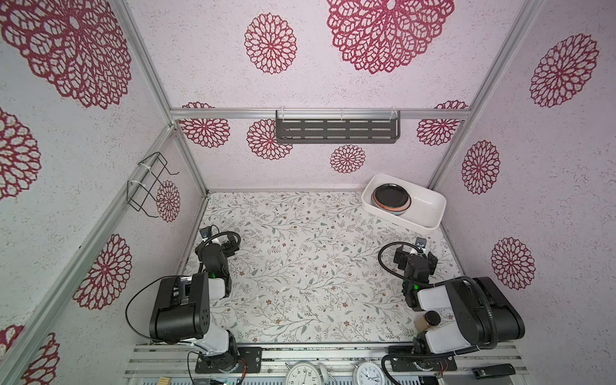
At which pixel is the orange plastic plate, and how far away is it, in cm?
(408, 202), 111.9 cm
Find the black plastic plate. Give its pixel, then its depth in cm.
(391, 194), 113.9 cm
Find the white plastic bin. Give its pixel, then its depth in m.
(427, 209), 1.161 m
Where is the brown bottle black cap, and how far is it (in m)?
(433, 319), 0.735 m
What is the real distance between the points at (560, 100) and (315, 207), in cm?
88.2
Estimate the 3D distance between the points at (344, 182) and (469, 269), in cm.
68.5
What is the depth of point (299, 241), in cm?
105.5
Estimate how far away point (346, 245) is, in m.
1.041
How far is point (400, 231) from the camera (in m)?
1.080
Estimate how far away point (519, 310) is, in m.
0.770
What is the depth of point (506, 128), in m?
0.822
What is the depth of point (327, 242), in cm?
104.4
